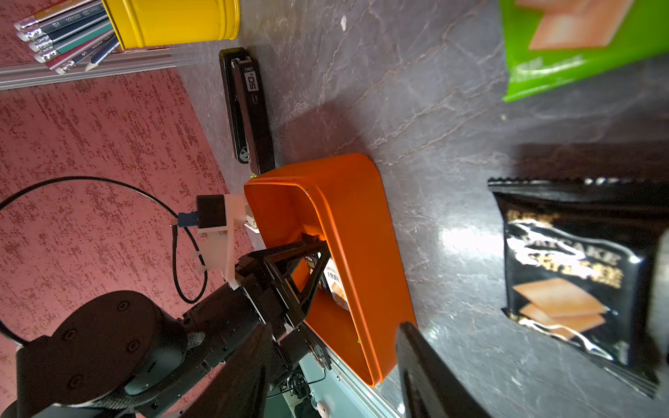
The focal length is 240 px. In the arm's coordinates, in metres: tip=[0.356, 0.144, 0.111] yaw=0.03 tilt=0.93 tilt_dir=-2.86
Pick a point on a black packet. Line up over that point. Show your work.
Black packet: at (584, 230)
Where the gripper would land: (463, 228)
Gap right in the image ≈ 0.041 m
Gap up in the image ≈ 0.039 m
Image right, in the arm's axes = (cos(yaw), sin(yaw)) = (cos(0.03), sin(0.03)) = (1.000, 0.030)
Image up, in the arm's axes = (-sin(yaw), cos(yaw)) = (-0.030, 1.000)
Move = gap right · image right + gap up · image up = 0.041 · (1.000, 0.030) + 0.039 · (-0.030, 1.000) = (0.040, 0.040) m
Target = tip + move = (0.356, 0.144) + (0.040, 0.040) = (0.396, 0.184) m
Distance to move = √(0.040² + 0.040²) = 0.057 m
Already lined up (within 0.02 m)? 0.057 ≥ 0.02, so no
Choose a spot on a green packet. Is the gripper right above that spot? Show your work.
Green packet: at (570, 39)
Where the gripper would land: (463, 228)
Gap right in the image ≈ 0.011 m
Gap up in the image ≈ 0.092 m
Image right, in the arm's axes = (cos(yaw), sin(yaw)) = (cos(0.03), sin(0.03)) = (1.000, 0.030)
Image up, in the arm's axes = (-sin(yaw), cos(yaw)) = (-0.030, 1.000)
Move = gap right · image right + gap up · image up = 0.011 · (1.000, 0.030) + 0.092 · (-0.030, 1.000) = (0.008, 0.092) m
Target = tip + move = (0.356, 0.144) + (0.008, 0.092) = (0.364, 0.236) m
Distance to move = √(0.008² + 0.092²) = 0.092 m
Lined up (within 0.02 m)? 0.092 ≥ 0.02, so no
